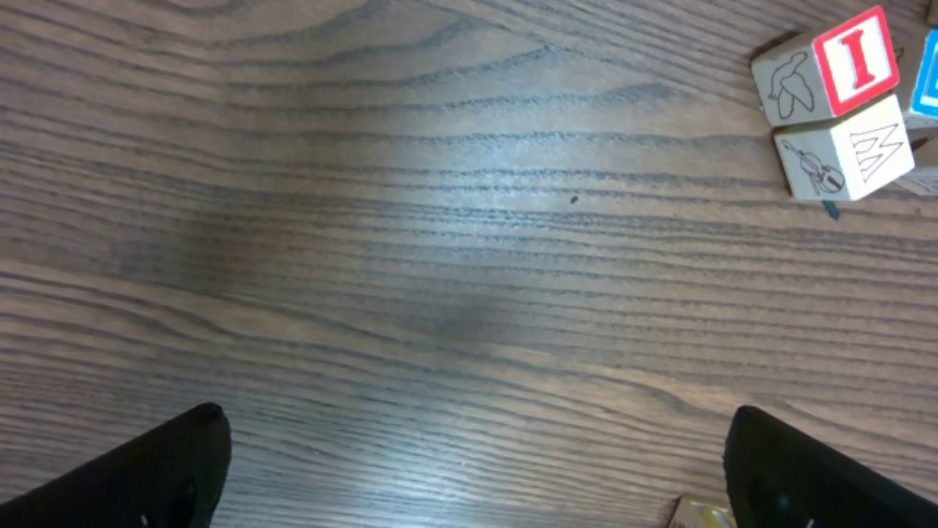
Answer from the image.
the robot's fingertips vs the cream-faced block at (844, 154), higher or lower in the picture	lower
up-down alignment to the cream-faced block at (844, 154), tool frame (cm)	3.2 up
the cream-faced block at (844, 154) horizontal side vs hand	right
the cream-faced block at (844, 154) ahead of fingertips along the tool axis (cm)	10.7
